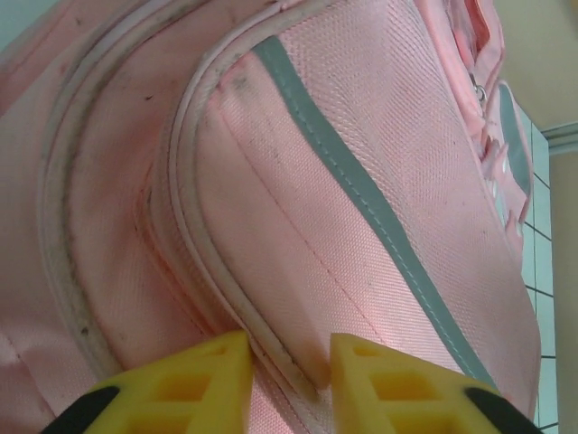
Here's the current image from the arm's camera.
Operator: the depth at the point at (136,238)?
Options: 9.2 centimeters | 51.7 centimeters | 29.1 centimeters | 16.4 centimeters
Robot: 9.2 centimeters
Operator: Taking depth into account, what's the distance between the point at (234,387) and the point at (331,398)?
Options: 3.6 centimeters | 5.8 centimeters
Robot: 3.6 centimeters
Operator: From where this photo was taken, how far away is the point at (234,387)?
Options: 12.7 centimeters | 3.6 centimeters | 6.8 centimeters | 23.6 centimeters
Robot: 6.8 centimeters
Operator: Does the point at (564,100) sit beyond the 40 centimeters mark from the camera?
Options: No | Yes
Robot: Yes
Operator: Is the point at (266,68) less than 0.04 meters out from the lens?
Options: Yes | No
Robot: No
